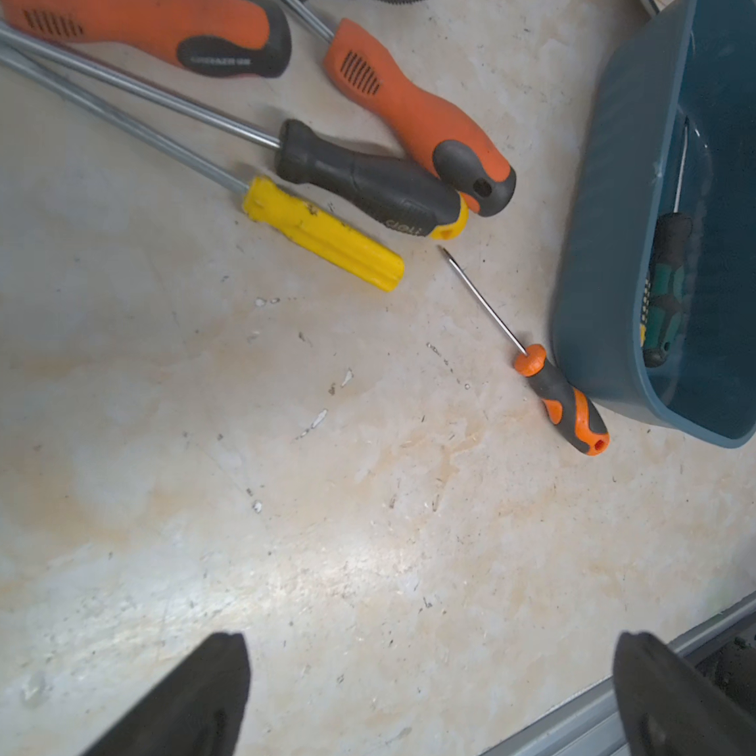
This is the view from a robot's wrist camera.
To be level with the teal storage box @ (627, 181), the gripper must still advance 7.5 inches.
The distance from the camera to the small orange-and-black screwdriver @ (563, 400) is 9.9 inches.
In the gripper frame, the vertical correction needed to align with the teal storage box @ (627, 181) is 3.0 inches up.
To reach the small orange-and-black screwdriver @ (563, 400), the hand has to go right.
